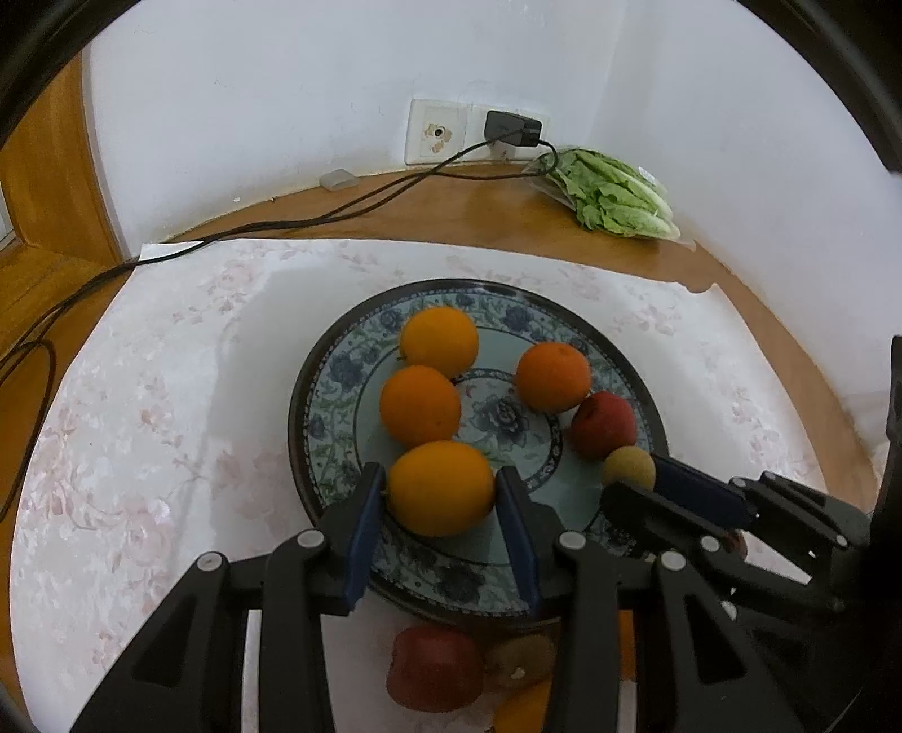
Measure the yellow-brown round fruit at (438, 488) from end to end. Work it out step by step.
Real size ~ 3.5 cm
Endpoints: (388, 490), (493, 487)
Size in pixels = sqrt((493 - 388)**2 + (490 - 487)**2) = 105 px
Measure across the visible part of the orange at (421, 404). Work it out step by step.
Real size ~ 3.0 cm
Endpoints: (380, 413), (458, 396)
Size in pixels = sqrt((458 - 380)**2 + (413 - 396)**2) = 80 px
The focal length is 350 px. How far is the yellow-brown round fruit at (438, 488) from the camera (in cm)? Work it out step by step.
Depth = focal length * real size / size in pixels = 350 * 3.5 / 105 = 11.7 cm
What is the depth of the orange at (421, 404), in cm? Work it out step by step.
Depth = focal length * real size / size in pixels = 350 * 3.0 / 80 = 13.1 cm
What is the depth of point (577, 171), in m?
0.332
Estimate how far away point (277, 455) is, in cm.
13.4
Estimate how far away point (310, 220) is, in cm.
26.0
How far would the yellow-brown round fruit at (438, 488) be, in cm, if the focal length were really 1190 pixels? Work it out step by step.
Depth = focal length * real size / size in pixels = 1190 * 3.5 / 105 = 39.7 cm
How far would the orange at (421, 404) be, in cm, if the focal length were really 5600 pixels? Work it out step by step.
Depth = focal length * real size / size in pixels = 5600 * 3.0 / 80 = 210.0 cm
